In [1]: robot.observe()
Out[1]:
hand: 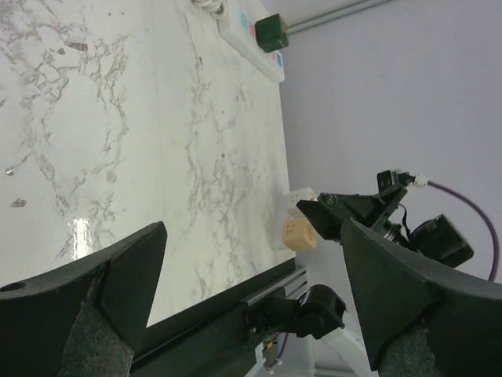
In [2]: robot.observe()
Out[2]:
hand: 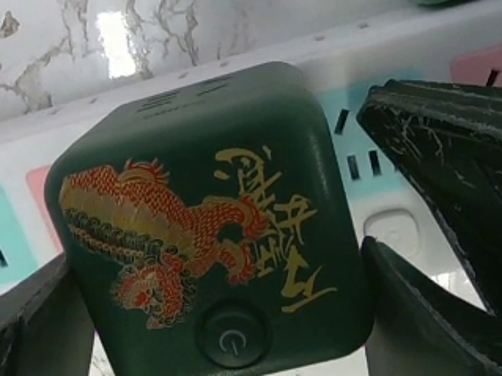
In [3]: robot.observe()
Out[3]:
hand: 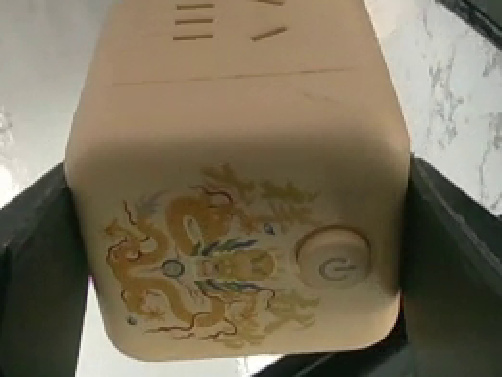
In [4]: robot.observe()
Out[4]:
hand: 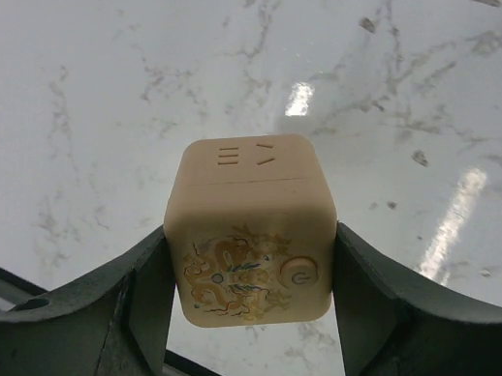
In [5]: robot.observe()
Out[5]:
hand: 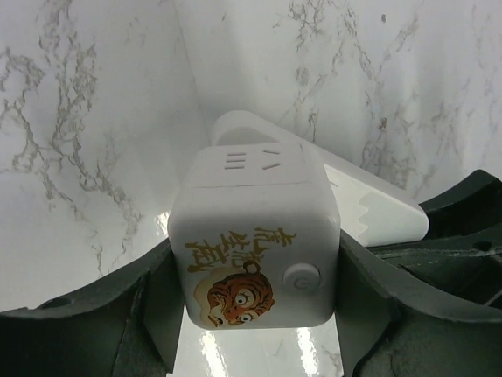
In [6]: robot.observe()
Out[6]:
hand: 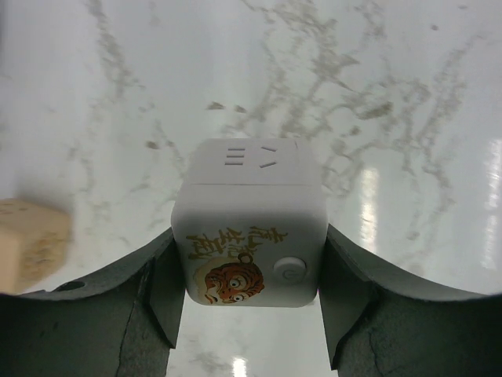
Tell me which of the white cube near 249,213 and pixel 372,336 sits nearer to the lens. pixel 372,336
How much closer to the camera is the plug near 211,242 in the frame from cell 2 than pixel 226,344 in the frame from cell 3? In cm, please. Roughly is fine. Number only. 3
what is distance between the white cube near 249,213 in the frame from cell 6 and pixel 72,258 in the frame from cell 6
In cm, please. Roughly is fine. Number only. 25
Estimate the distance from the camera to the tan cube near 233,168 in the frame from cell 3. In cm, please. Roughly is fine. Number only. 12
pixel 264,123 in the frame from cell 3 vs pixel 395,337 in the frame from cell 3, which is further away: pixel 395,337 in the frame from cell 3
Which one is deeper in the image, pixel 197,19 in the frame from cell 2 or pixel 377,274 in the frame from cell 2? pixel 197,19 in the frame from cell 2
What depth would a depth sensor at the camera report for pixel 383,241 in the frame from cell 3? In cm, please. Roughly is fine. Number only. 13
